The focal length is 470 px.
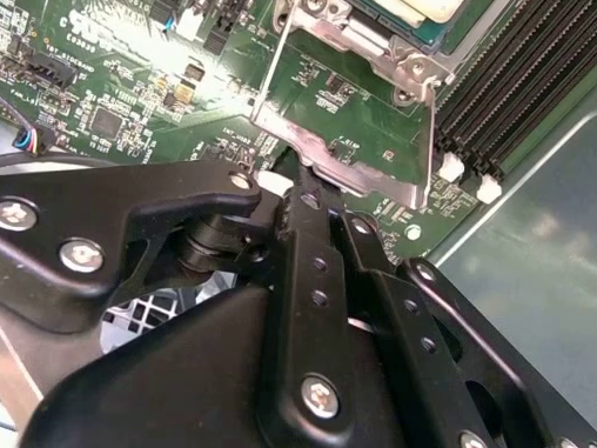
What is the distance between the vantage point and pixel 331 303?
0.085m

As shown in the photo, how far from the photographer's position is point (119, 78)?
18.0cm

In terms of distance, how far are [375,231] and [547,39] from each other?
10.7 cm

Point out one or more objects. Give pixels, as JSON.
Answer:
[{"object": "open thin silver cpu cover", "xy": [349, 162]}]

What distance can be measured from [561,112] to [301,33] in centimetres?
11.0

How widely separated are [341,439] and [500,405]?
0.177 feet

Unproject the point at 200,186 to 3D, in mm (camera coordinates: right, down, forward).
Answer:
(-22, -8, 104)

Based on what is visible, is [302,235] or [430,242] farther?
[430,242]

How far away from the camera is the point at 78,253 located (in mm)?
68

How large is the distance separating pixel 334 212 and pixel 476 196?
89mm

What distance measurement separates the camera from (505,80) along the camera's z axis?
0.181 metres

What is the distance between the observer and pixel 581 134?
7.32 inches

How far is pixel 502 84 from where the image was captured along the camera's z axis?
7.17 inches

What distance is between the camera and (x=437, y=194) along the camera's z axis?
0.706 ft

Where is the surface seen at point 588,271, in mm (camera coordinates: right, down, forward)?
(138, 22, 229)

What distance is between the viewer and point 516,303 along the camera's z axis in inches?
9.59

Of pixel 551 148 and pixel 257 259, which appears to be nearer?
pixel 257 259

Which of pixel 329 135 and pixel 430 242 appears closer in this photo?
pixel 329 135
